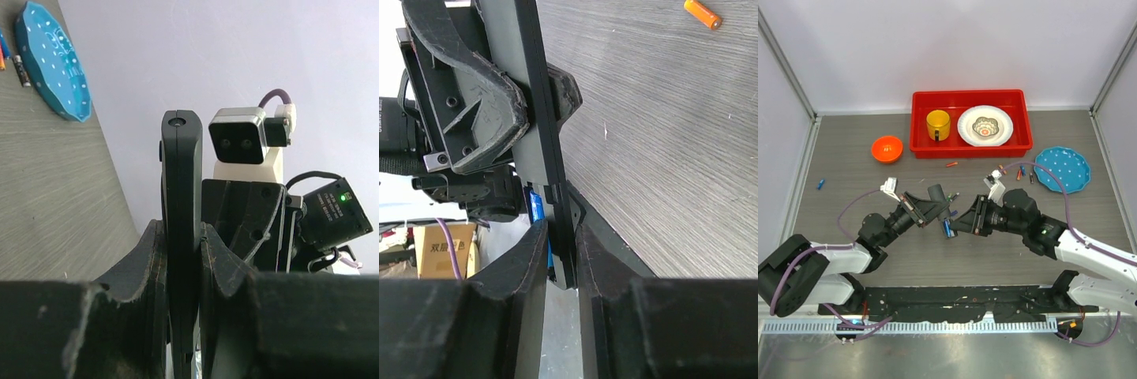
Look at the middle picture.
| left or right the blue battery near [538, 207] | left |
